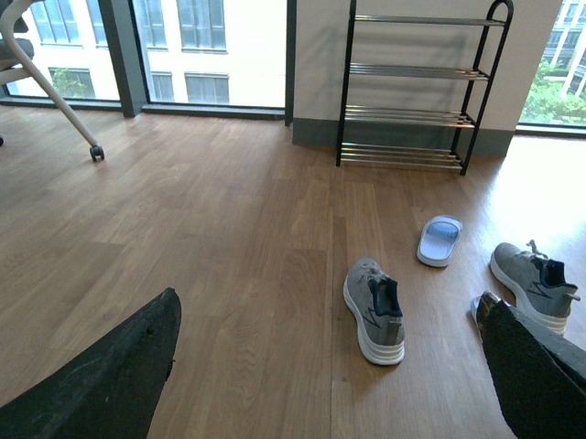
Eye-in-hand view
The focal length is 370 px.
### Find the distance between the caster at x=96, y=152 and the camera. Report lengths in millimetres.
1473

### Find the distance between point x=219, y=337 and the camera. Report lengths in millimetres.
708

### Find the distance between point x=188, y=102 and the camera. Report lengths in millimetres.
2235

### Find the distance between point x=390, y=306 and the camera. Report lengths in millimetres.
649

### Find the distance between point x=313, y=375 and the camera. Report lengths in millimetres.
644

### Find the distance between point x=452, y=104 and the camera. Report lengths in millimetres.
1431

